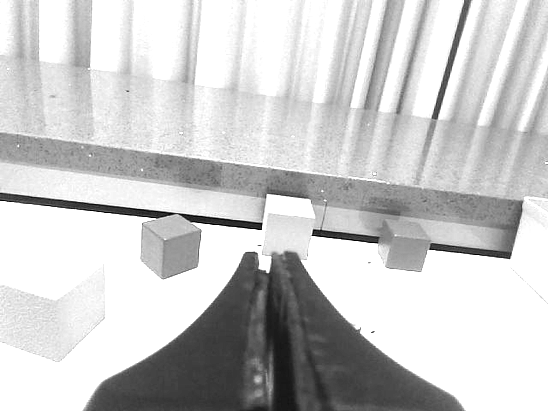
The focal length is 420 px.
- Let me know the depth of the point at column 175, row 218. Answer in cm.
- It's roughly 48.3 cm from the lens.
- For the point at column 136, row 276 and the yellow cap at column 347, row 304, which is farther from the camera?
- The point at column 136, row 276 is farther.
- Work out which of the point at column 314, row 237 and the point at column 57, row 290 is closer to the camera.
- The point at column 57, row 290, I think.
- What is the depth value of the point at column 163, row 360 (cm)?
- 6.4 cm.
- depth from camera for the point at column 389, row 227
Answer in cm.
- I'd say 55.2 cm.
